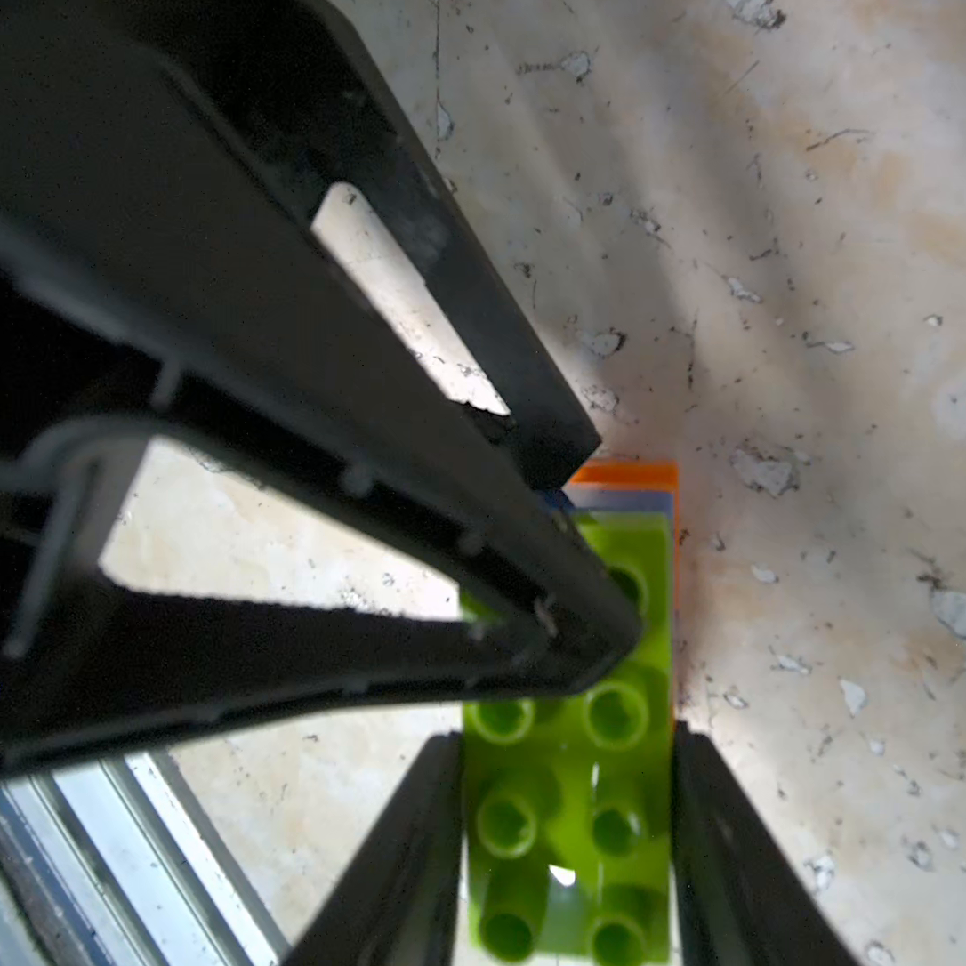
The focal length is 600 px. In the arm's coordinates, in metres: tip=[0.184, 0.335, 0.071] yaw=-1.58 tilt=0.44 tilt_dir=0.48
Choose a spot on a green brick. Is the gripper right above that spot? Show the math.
Green brick: pixel (566, 785)
Where the gripper would land: (548, 770)
Error right in the picture ≈ 0.003 m
Error up in the picture ≈ 0.001 m
Picture right, in the arm's axes = (cos(yaw), sin(yaw)) = (cos(-1.58), sin(-1.58)) = (-0.009, -1.000)
Picture up, in the arm's axes = (-sin(yaw), cos(yaw)) = (1.000, -0.009)
Move = error right · picture right + error up · picture up = 0.003 · (-0.009, -1.000) + 0.001 · (1.000, -0.009) = (0.001, -0.003) m
Target = tip + move = (0.184, 0.335) + (0.001, -0.003) = (0.185, 0.332) m
Distance to move = √(0.001² + (-0.003)²) = 0.003 m
Lined up (within 0.02 m)? 0.003 < 0.02, so yes
